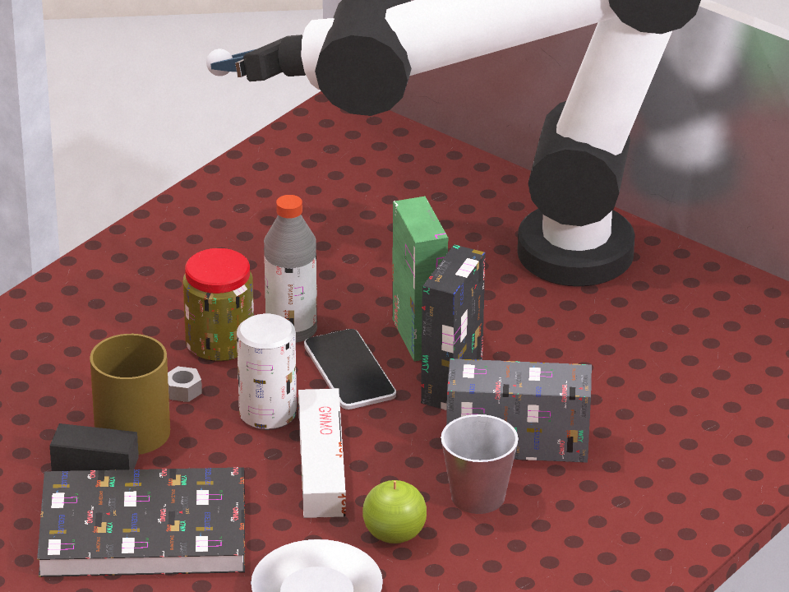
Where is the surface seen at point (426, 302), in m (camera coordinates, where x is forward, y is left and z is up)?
(3.554, -0.037, -0.007)

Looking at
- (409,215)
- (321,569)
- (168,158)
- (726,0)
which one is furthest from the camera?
(726,0)

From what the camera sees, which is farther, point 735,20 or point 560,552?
point 735,20

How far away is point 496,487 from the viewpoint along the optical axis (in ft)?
11.335

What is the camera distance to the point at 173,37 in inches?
229.31

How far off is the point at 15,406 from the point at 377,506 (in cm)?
48.9

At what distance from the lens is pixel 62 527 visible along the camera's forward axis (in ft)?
11.206

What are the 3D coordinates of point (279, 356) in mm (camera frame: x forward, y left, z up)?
(3538, 129, -68)

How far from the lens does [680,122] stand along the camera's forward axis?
383.8cm

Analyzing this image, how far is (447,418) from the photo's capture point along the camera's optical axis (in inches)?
138.91

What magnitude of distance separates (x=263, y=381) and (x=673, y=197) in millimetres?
644

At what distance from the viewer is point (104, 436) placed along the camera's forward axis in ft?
11.563

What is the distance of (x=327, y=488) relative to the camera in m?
3.455

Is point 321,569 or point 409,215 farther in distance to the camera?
point 409,215

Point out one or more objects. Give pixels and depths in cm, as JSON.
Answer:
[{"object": "phone", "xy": [350, 368], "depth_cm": 368.1}, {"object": "cup", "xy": [478, 461], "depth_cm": 341.9}]

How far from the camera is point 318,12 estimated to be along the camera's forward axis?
5.900 metres

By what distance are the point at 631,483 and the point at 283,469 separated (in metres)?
0.391

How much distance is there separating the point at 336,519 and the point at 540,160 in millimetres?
548
